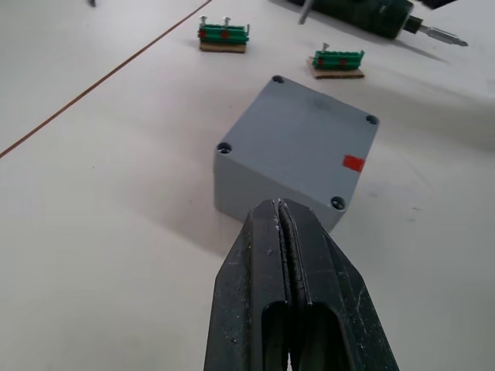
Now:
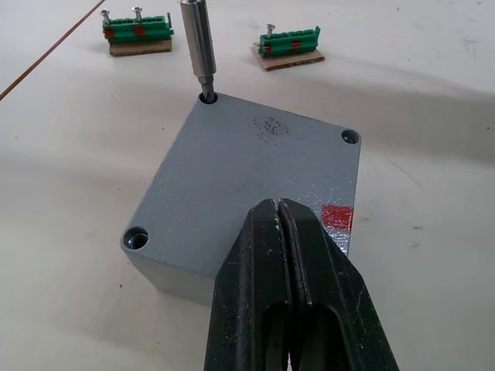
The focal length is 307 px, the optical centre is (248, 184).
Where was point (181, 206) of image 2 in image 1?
[253, 138]
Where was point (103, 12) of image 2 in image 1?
[202, 17]
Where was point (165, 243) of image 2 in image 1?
[242, 155]
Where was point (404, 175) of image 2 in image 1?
[413, 170]
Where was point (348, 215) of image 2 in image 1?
[360, 163]
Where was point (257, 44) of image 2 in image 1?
[312, 57]
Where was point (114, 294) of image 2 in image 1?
[186, 205]
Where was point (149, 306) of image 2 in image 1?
[209, 217]
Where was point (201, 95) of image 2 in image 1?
[274, 77]
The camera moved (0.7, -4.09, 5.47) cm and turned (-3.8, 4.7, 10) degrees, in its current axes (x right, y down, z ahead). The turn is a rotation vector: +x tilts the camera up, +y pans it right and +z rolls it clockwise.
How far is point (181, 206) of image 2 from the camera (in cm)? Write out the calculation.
Match in image 1: (253, 138)
Lens distortion: small
With the camera's turn undone = (253, 138) rotated by (3.8, -4.7, -10) degrees = (218, 119)
Disparity in y = 119 − 206 = -87 px
Pixels from centre = 119 − 184 = -65 px
Depth = (focal length × move down − pixels from centre × move ahead) / disparity = (307 × (-4.09) − (-65) × 5.47) / (-87) = (-1255.63 − (-355.55)) / (-87) = -900.08 / (-87) = 10.3 cm
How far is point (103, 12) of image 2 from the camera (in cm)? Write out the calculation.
Match in image 1: (202, 17)
Lens distortion: small
With the camera's turn undone = (202, 17) rotated by (3.8, -4.7, -10) degrees = (142, 0)
Disparity in x = 142 − 103 = 39 px
Pixels from centre = 142 − 248 = -106 px
Depth = (focal length × move right − pixels from centre × move ahead) / disparity = (307 × 0.7 − (-106) × 5.47) / 39 = (214.9 − (-579.82)) / 39 = 794.72 / 39 = 20.4 cm
